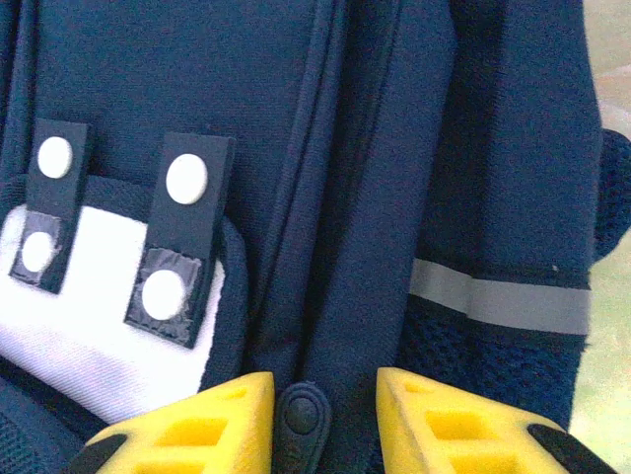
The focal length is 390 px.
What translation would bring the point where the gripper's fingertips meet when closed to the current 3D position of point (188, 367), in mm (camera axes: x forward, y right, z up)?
(4, -35, 3)

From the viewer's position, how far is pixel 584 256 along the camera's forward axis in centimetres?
8.5

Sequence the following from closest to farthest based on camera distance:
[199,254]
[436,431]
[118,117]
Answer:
[436,431] → [199,254] → [118,117]

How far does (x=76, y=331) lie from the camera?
0.377ft

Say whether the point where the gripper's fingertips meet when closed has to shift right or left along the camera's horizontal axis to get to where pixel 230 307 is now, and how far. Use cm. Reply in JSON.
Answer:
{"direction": "left", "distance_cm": 2.3}

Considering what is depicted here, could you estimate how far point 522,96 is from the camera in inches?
3.52

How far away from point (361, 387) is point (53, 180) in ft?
0.378

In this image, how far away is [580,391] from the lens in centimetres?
15.3

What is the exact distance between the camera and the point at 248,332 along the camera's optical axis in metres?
0.091

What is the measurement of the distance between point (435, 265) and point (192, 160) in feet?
0.222

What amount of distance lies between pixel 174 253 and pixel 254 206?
24 millimetres

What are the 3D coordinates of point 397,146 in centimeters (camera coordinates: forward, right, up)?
(9.0, 1.9, 2.1)

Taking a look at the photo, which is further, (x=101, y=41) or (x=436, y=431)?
(x=101, y=41)

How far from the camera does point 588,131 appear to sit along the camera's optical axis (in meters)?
0.088

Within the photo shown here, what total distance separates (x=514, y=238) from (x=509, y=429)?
0.043 meters

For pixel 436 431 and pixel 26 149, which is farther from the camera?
pixel 26 149

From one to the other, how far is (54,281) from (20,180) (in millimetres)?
41

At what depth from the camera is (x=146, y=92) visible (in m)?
0.117

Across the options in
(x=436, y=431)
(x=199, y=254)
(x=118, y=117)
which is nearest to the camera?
(x=436, y=431)

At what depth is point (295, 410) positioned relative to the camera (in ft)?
0.273

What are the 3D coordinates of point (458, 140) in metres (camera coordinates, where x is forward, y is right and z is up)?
(0.100, 0.037, 0.025)

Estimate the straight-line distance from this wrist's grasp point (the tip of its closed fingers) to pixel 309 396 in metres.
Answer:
0.011

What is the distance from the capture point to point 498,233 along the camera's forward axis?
3.52 inches

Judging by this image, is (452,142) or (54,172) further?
(54,172)

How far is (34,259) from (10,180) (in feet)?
0.107

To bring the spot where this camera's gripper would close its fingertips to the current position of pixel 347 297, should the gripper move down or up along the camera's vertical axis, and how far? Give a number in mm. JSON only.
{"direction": "up", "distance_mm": 23}

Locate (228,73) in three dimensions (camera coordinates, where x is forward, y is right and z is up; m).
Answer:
(0.106, -0.025, 0.046)
